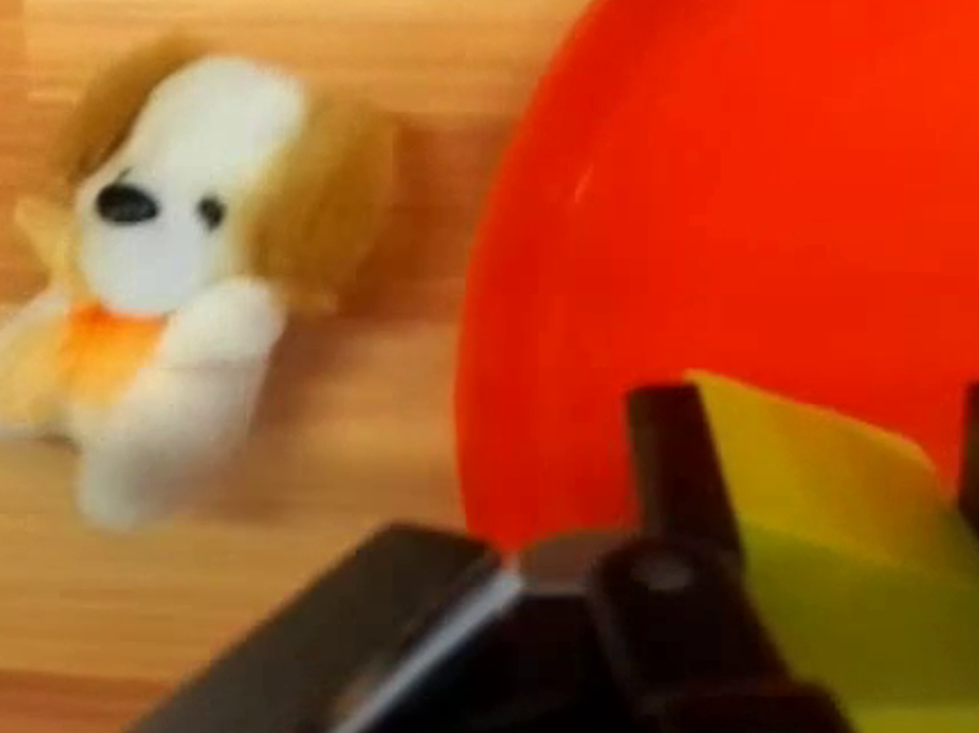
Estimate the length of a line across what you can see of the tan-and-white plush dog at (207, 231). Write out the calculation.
Real size ≈ 6.1 cm
Opposite edges: (76, 462), (298, 73)
Apparent size = √((298 - 76)² + (462 - 73)²) = 448 px
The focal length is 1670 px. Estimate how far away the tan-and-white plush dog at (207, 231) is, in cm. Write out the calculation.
Distance = focal length × real size / apparent size = 1670 × 6.1 / 448 = 22.7 cm
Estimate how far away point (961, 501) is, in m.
0.175
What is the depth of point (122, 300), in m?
0.222
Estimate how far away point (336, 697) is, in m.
0.108
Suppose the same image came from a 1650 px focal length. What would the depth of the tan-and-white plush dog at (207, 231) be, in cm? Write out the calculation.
Distance = focal length × real size / apparent size = 1650 × 6.1 / 448 = 22.5 cm
